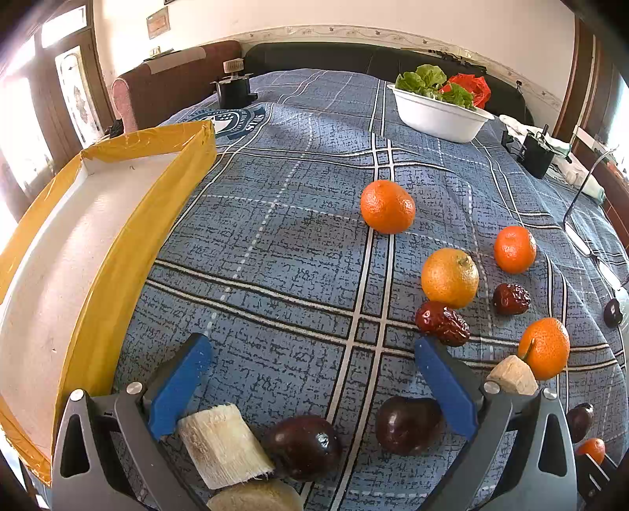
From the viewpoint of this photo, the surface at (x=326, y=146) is 225 mm away.
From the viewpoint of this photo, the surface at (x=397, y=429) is 74 mm away.
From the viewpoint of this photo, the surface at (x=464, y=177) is 204 mm away.
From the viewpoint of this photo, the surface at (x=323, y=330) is 117 mm away.
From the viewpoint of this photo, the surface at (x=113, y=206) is 175 mm away.
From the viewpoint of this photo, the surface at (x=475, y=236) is 155 mm away.
